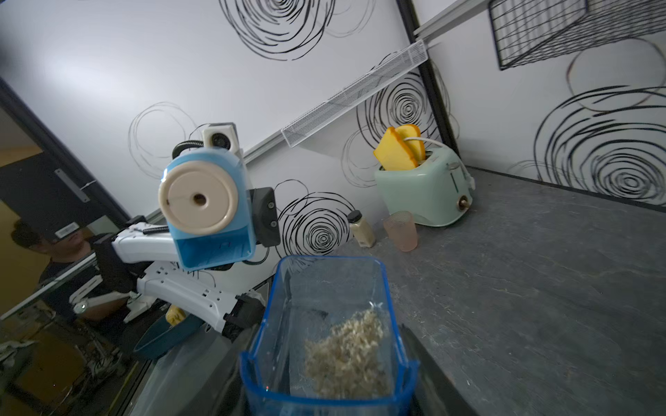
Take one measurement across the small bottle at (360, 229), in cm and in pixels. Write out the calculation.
Physical size ≈ 11.5 cm
Edge pixels: (350, 212), (371, 246)
Apparent size = sqrt((371 - 350)^2 + (246 - 212)^2) = 40 px
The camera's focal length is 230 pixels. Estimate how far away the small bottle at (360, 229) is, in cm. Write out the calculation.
Depth = focal length * physical size / apparent size = 230 * 11.5 / 40 = 66.1 cm
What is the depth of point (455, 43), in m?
0.609
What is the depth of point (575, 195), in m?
0.482
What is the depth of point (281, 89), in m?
0.689
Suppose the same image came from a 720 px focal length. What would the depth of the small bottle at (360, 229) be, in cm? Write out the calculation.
Depth = focal length * physical size / apparent size = 720 * 11.5 / 40 = 207.0 cm
